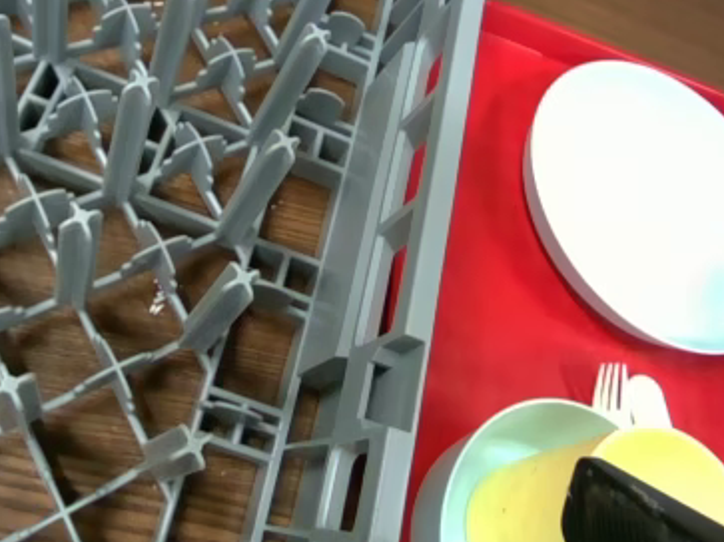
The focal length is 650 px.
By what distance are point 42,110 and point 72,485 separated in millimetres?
156

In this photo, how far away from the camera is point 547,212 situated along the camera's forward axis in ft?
1.184

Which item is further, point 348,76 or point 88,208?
point 348,76

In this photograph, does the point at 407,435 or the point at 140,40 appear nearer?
the point at 407,435

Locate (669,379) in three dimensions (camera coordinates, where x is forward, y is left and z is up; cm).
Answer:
(38.0, -16.3, -5.9)

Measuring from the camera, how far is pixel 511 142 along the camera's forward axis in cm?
39.0

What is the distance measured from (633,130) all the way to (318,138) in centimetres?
21.7

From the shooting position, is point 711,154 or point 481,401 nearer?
point 481,401

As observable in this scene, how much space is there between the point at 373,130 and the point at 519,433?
0.475ft

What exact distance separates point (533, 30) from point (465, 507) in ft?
0.958

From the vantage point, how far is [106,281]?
0.248 m

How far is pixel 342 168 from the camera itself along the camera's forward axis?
312mm

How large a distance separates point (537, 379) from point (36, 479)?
0.239 meters

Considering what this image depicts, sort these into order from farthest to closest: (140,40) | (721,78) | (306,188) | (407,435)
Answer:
(721,78) → (306,188) → (140,40) → (407,435)

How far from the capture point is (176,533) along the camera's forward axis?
24.2 cm

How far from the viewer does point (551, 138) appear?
0.389 m

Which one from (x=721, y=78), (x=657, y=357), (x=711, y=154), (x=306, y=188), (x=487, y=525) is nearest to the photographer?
(x=487, y=525)

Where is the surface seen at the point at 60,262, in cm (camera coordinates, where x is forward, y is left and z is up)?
(20.7, 10.2, 0.3)

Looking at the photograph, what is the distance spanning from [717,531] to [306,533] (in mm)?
159

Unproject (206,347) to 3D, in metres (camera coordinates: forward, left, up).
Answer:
(0.256, 0.063, -0.031)

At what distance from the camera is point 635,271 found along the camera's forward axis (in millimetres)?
387

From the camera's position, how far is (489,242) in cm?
35.8

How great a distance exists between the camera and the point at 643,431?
24.2 centimetres
